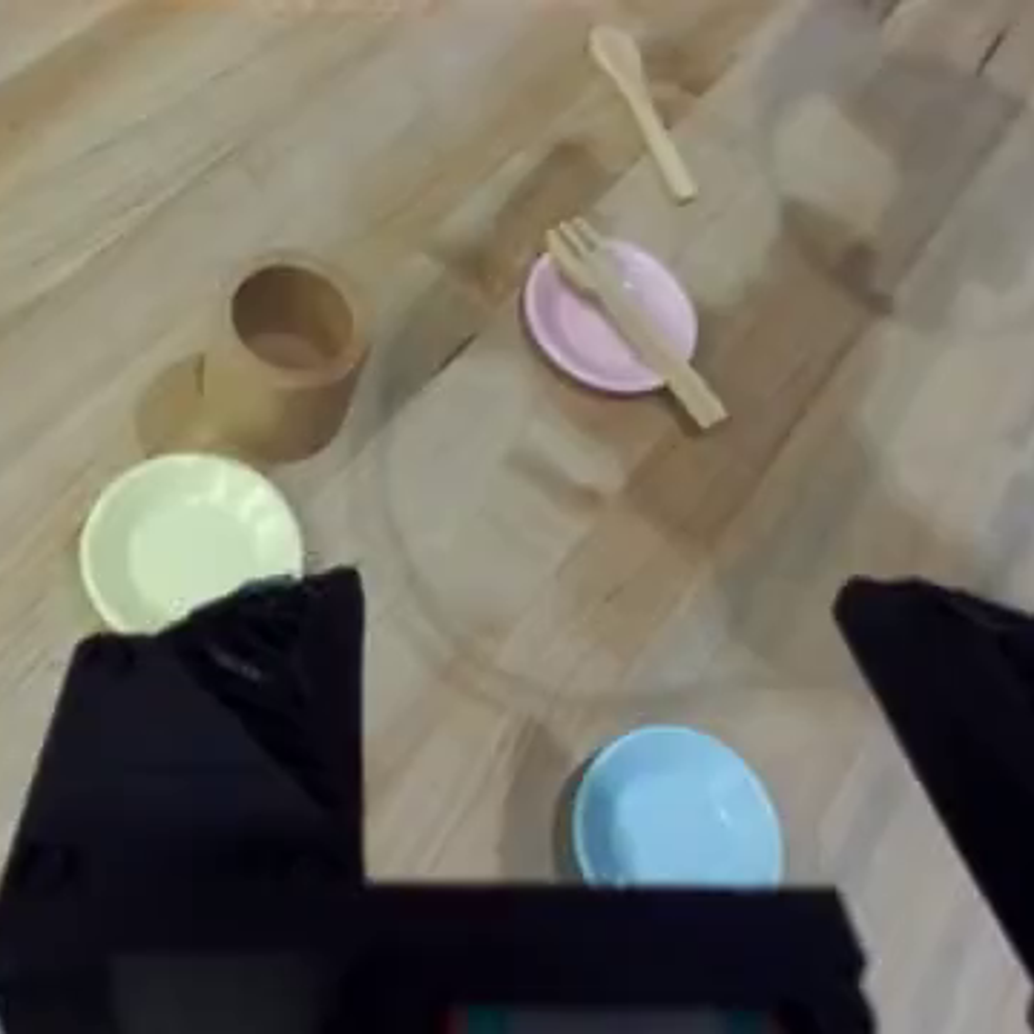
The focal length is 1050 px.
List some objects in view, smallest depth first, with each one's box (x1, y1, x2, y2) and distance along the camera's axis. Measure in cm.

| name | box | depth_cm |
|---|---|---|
| wooden cup | [198, 258, 368, 462] | 36.4 |
| blue plate | [572, 727, 784, 888] | 38.2 |
| yellow plate | [80, 454, 304, 632] | 38.8 |
| pink plate | [523, 238, 698, 393] | 46.0 |
| wooden fork | [546, 218, 727, 431] | 46.4 |
| wooden spoon | [589, 26, 698, 204] | 53.8 |

